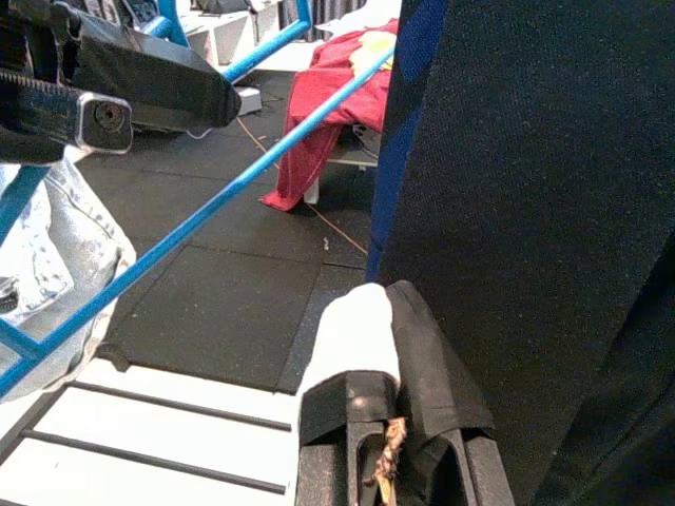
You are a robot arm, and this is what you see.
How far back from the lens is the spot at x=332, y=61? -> 1156 mm
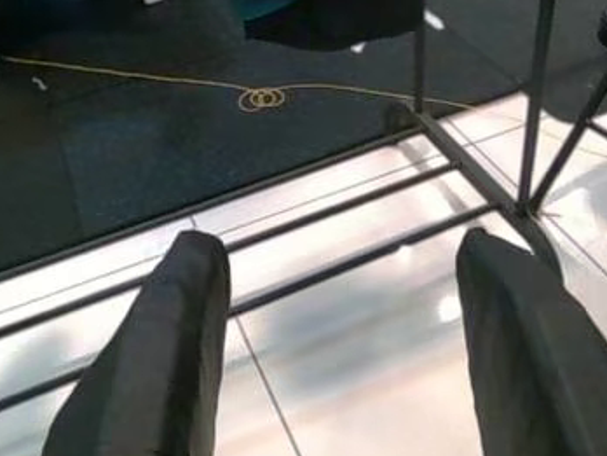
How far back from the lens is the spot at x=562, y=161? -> 1053 mm
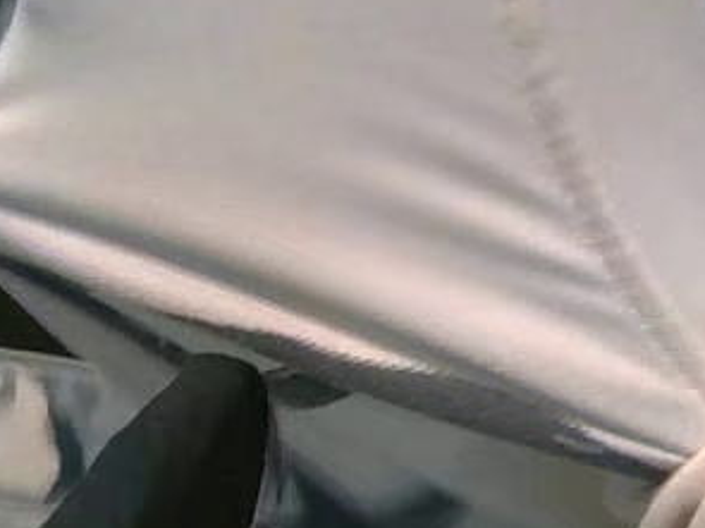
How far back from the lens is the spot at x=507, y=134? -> 100 mm
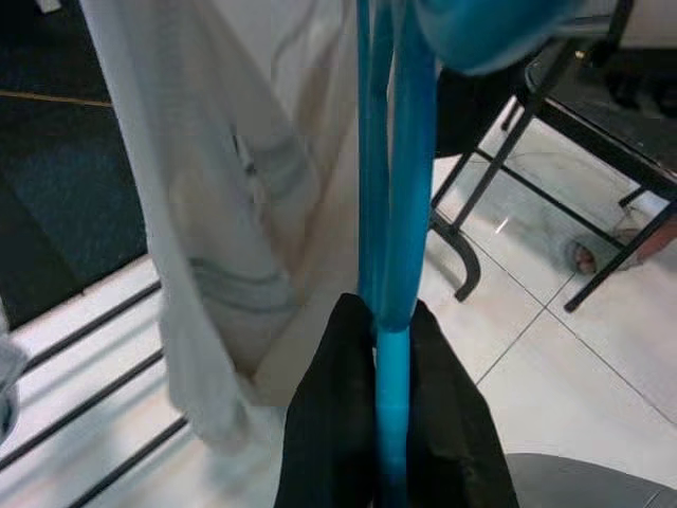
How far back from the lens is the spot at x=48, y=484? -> 600 mm
